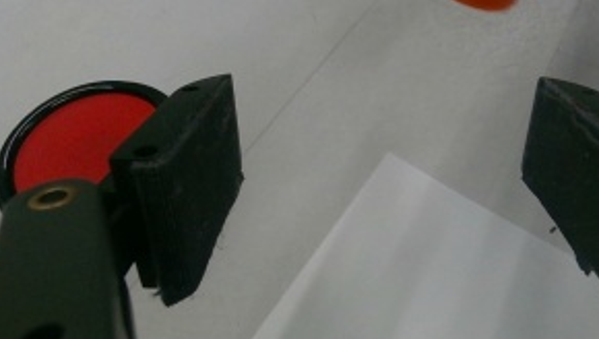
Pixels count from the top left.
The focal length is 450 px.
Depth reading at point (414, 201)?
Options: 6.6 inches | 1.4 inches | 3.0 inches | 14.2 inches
6.6 inches
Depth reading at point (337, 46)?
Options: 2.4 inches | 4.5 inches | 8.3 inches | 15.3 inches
8.3 inches
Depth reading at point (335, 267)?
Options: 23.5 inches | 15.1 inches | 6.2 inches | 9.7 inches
6.2 inches
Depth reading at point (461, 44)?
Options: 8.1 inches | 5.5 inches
8.1 inches
